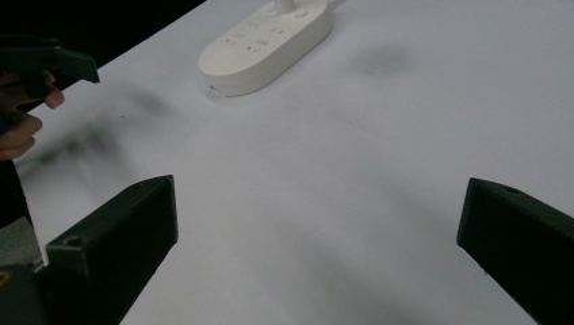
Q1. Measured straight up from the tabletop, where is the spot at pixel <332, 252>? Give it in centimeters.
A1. 0.0 cm

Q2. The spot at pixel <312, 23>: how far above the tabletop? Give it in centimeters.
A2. 2.6 cm

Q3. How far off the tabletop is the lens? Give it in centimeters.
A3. 17.9 cm

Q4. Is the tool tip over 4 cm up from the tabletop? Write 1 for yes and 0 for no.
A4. 1

